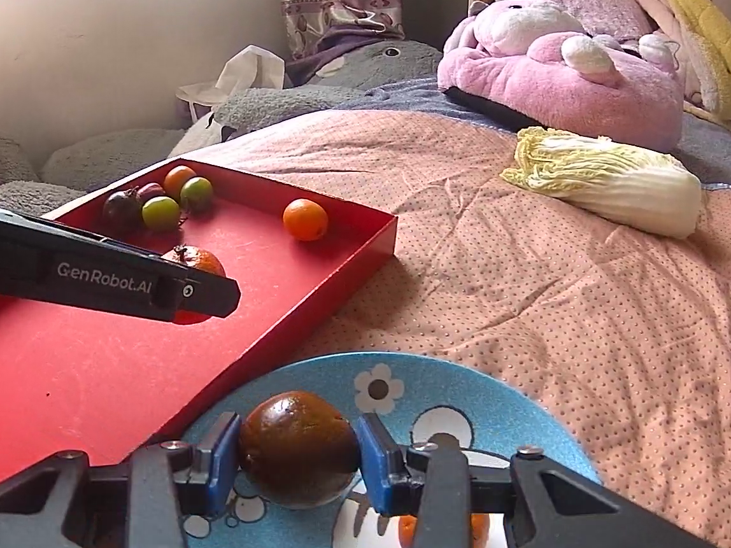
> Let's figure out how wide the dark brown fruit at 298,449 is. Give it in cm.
around 3.1 cm
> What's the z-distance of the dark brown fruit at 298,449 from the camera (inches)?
around 4.8 in
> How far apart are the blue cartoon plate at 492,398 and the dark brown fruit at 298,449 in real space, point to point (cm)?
around 14.7 cm
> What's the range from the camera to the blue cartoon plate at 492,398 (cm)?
around 22.9 cm
